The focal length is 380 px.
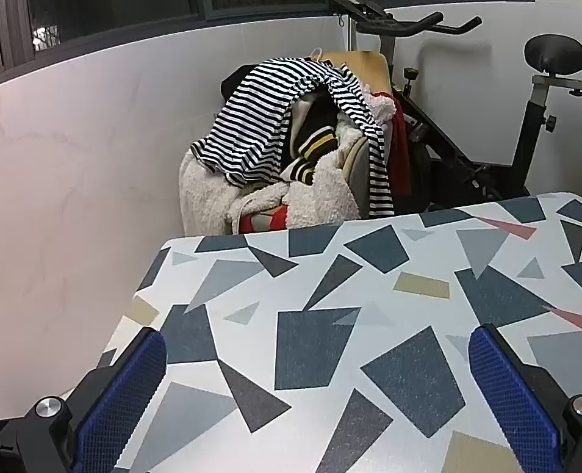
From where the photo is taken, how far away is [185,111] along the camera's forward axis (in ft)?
3.871

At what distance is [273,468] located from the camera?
1.053ft

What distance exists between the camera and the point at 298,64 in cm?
99.6

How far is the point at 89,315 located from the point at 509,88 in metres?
1.709

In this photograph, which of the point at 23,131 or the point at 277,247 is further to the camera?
the point at 23,131

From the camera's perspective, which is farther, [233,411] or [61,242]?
[61,242]

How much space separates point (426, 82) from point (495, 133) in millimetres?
374

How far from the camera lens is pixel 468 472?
270mm

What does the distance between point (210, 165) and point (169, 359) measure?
2.303ft

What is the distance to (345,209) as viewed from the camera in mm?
865

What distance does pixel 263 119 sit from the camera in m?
1.002

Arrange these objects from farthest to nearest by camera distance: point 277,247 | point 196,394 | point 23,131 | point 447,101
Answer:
point 447,101
point 23,131
point 277,247
point 196,394

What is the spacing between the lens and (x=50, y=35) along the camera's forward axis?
3.008 feet

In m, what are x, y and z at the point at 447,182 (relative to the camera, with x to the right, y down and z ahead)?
(0.562, -0.191, 1.261)

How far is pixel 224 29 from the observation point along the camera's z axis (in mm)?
1190

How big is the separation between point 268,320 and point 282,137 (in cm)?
60.1

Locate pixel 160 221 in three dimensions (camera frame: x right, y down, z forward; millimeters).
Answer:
(-444, -49, 1219)

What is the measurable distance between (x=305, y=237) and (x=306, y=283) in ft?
0.512

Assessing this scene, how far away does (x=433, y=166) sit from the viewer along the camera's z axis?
1309mm

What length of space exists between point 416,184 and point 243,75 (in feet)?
2.336

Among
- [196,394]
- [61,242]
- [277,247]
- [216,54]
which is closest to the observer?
[196,394]

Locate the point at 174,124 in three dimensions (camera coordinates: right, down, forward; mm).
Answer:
(-391, -367, 1164)

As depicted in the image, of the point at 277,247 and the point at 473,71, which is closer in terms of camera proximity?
the point at 277,247
